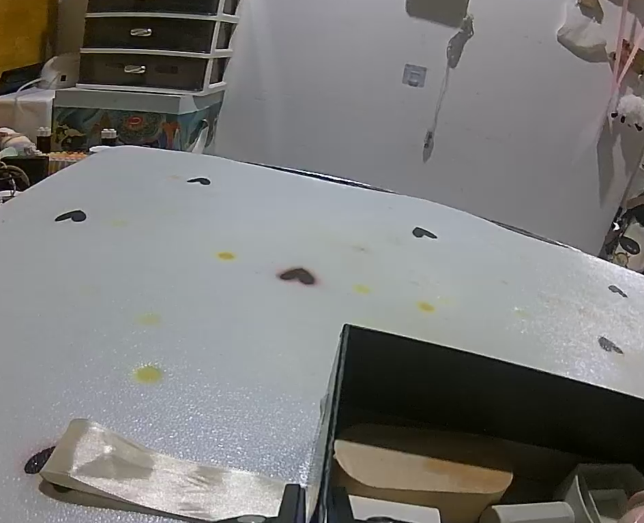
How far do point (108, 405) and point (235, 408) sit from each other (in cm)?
6.8

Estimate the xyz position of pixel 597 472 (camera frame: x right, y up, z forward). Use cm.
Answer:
(14.5, -10.2, 22.1)

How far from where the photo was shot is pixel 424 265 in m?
0.476

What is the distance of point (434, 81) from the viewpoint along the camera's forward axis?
126.1 cm

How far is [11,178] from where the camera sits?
0.861m

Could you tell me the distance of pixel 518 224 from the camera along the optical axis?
1362 millimetres

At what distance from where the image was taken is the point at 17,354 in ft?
0.850

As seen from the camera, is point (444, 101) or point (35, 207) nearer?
point (35, 207)

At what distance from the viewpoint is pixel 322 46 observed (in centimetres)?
126.1

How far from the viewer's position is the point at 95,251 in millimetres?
382

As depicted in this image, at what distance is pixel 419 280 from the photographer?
1.449 feet

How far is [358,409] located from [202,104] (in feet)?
3.548

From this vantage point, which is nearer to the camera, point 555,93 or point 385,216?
point 385,216

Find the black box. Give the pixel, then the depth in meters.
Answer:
[524,378], 0.221 meters

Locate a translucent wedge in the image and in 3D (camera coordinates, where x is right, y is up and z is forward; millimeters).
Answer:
(156,479), at (-74, -94, 202)

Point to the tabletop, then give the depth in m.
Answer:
[182,305], 0.336 m

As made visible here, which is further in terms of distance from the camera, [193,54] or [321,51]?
[321,51]

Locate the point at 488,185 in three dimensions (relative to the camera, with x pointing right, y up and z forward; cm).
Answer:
(45.0, 22.1, 134.0)

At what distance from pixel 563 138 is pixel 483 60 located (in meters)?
0.298

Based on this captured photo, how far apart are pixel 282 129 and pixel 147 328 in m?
1.124
